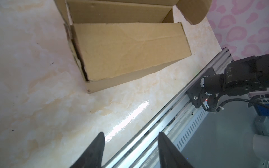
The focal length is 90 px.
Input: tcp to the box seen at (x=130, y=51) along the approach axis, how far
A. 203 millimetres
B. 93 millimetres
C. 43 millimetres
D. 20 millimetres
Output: C
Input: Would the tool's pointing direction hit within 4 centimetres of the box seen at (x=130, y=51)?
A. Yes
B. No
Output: B
